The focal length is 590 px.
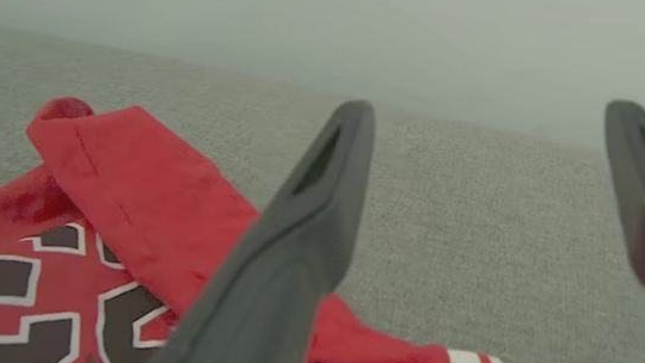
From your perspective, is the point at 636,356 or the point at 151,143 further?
the point at 151,143

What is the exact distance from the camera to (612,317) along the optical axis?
0.843 feet

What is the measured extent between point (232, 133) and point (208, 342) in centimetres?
31.8

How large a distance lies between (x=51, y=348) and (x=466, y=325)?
0.149 metres

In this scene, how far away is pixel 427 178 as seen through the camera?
1.127ft

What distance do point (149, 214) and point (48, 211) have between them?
0.041 m

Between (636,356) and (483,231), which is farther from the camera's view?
(483,231)

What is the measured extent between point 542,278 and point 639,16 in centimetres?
32.3

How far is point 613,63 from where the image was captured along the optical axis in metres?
0.498

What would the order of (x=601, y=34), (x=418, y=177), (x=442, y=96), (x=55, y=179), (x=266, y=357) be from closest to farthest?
1. (x=266, y=357)
2. (x=55, y=179)
3. (x=418, y=177)
4. (x=601, y=34)
5. (x=442, y=96)

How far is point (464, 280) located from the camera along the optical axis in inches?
10.88

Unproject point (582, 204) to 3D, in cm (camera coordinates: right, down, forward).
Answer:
(15.0, 1.6, 32.5)

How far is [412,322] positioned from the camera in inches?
10.21

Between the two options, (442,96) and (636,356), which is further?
(442,96)

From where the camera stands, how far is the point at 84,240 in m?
0.258

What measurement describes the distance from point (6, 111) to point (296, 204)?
362 millimetres

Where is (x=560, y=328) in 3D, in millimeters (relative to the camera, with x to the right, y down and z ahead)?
(104, 67, 253)

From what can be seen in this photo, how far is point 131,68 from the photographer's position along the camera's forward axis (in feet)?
1.538

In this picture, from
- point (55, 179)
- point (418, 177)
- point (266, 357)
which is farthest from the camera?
point (418, 177)

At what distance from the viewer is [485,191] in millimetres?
334

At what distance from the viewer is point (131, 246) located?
0.260 m

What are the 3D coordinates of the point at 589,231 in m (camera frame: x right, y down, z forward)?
(0.144, 0.030, 0.304)

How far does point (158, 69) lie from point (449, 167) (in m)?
0.237
